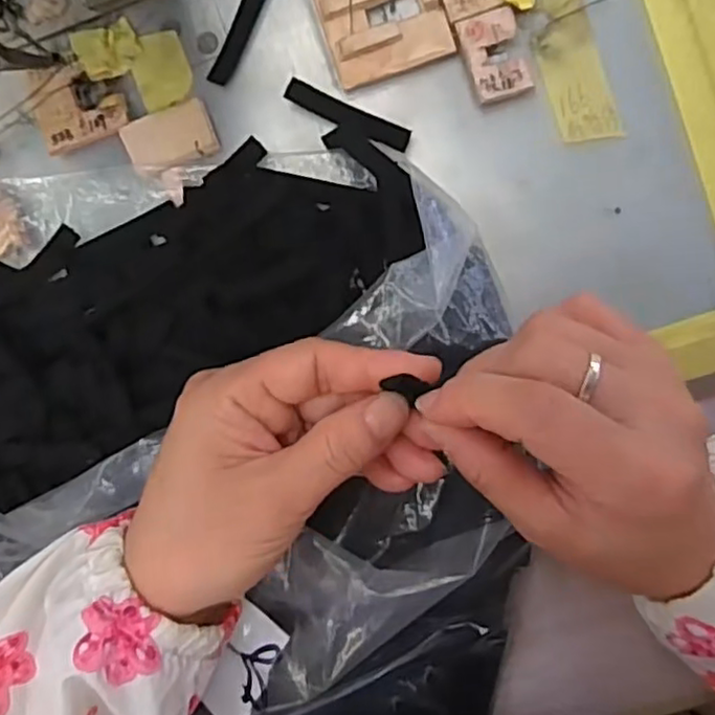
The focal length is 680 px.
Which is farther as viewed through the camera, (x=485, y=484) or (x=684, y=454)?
(x=485, y=484)

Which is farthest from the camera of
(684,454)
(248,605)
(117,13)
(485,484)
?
(117,13)

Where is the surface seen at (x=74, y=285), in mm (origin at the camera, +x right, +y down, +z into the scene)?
(-119, -31, 287)

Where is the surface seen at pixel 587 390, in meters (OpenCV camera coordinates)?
(0.065, 0.009, 0.191)

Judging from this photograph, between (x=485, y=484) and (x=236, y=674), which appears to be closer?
(x=485, y=484)

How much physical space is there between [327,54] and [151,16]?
0.079 m

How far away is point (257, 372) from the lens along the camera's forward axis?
0.217 metres

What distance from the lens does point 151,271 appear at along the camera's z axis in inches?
11.04

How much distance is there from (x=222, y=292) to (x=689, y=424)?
0.170 meters

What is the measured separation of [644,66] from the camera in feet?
0.898

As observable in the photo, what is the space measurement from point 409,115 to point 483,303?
0.086m

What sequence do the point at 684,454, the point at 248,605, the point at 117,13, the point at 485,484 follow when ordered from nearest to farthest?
the point at 684,454 < the point at 485,484 < the point at 248,605 < the point at 117,13

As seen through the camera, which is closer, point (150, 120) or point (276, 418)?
point (276, 418)

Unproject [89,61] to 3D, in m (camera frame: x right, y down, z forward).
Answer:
(-0.114, -0.126, 0.290)

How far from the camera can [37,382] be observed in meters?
0.274

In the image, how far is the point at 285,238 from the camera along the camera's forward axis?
27.1 centimetres

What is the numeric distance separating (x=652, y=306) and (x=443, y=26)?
143 millimetres

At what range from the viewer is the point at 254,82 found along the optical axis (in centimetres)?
28.8

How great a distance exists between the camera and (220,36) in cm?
29.1

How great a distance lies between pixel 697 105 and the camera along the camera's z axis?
27.3cm

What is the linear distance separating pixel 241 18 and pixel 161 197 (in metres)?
0.083

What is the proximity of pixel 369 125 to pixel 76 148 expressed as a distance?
12.7cm

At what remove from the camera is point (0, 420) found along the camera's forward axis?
0.899ft
